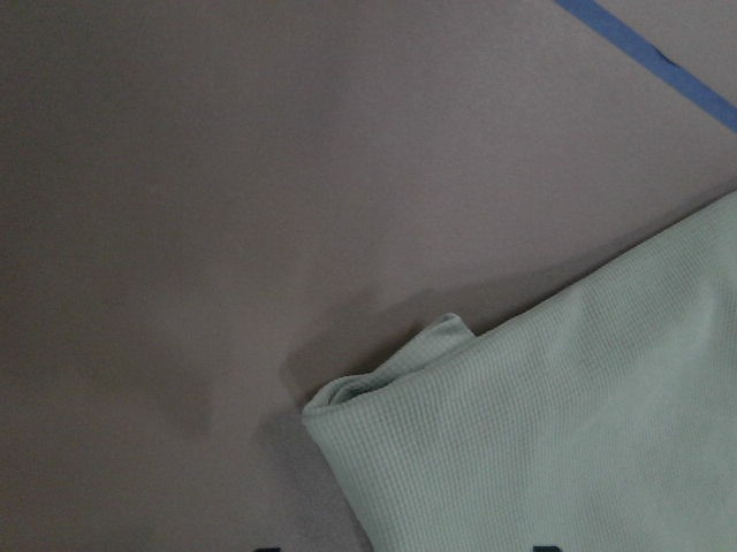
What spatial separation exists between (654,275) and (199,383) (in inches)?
7.40

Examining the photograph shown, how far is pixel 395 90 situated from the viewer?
190mm

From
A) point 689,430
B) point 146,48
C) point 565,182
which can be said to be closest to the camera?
point 146,48

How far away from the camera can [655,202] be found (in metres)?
0.228

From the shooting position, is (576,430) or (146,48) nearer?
(146,48)

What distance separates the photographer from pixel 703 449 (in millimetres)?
253

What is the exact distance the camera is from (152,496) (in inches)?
7.20

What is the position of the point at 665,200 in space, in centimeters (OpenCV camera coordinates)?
(12.7, -3.4, 22.9)

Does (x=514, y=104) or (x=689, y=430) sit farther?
(x=689, y=430)

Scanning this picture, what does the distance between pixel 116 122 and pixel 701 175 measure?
0.234 m

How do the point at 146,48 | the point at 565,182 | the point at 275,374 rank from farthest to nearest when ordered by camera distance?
the point at 565,182 → the point at 275,374 → the point at 146,48

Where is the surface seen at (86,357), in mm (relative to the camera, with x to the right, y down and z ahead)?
(-91, 25, 173)

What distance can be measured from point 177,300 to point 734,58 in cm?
25.3

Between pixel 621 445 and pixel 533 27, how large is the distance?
0.179 meters

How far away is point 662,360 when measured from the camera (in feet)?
0.756

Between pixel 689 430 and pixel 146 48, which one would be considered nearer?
pixel 146 48

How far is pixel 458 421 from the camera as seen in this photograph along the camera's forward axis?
0.194 metres

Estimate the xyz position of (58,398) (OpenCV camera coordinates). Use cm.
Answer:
(-10.0, 3.8, 17.1)

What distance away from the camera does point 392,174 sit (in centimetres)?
19.4

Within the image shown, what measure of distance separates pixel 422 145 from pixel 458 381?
87 mm

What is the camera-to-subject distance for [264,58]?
0.178 m

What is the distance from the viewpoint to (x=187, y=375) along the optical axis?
0.183 metres

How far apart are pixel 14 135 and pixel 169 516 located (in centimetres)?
13.4
